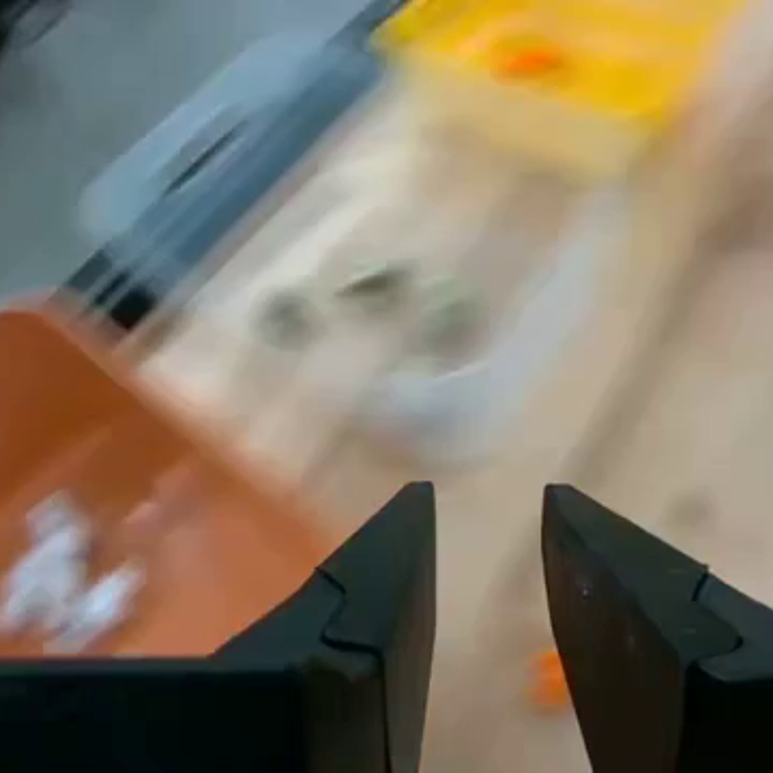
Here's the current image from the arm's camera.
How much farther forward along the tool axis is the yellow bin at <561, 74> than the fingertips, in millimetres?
approx. 351 mm
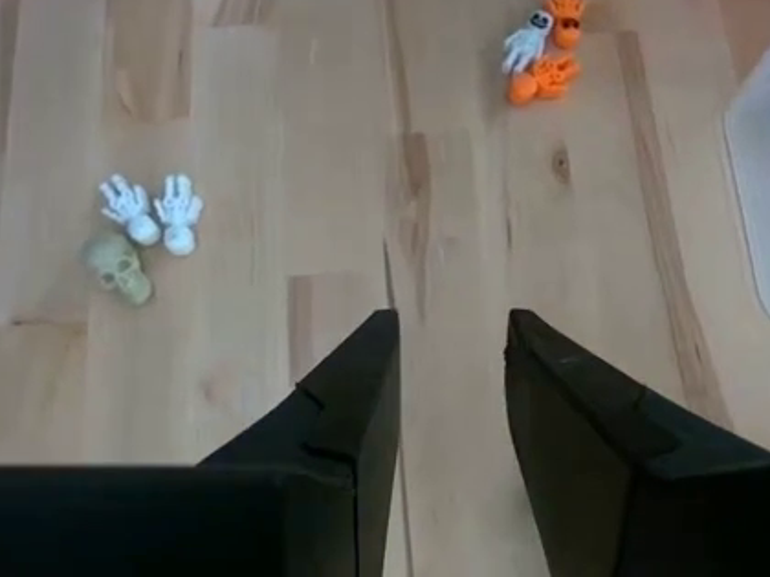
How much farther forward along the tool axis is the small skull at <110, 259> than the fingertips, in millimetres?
approx. 134 mm
